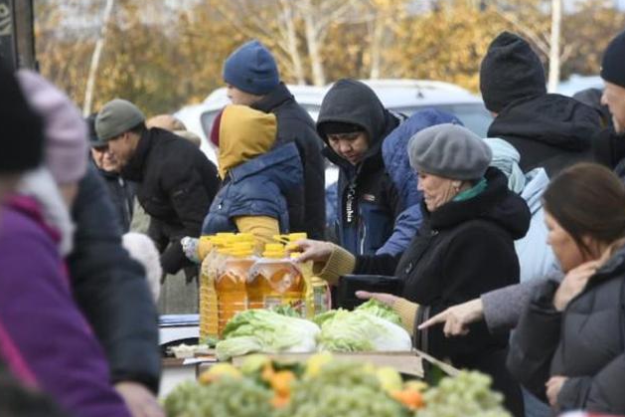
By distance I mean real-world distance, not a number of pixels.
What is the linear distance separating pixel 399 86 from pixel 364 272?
15645 mm

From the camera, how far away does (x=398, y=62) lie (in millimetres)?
63158

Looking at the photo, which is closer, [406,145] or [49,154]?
[49,154]

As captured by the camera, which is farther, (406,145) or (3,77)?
(406,145)

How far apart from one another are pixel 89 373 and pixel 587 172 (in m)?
3.81

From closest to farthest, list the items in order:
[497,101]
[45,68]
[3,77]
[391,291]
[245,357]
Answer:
[3,77] < [245,357] < [391,291] < [497,101] < [45,68]

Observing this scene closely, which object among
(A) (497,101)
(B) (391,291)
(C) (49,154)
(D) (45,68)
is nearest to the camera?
(C) (49,154)

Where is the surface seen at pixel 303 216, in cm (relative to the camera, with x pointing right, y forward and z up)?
(-5, 1732, -4)

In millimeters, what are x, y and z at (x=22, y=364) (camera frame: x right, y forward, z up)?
(-554, 6488, -298)

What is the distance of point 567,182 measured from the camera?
33.6 feet

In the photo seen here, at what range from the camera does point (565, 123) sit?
53.2 feet

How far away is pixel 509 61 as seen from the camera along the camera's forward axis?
1680 centimetres

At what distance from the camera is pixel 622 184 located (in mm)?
10508

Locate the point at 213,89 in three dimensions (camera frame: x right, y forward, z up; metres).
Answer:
(-1.87, 63.96, 2.25)

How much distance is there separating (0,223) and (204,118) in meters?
22.2

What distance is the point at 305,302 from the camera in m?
13.8

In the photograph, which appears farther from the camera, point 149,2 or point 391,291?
point 149,2

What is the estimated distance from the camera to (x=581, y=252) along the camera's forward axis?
10.3 meters

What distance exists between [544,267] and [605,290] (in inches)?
147

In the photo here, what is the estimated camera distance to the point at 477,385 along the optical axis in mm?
8135

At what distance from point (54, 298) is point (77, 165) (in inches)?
30.8

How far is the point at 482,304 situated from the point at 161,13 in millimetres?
56383

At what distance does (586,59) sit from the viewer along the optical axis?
67.0 metres
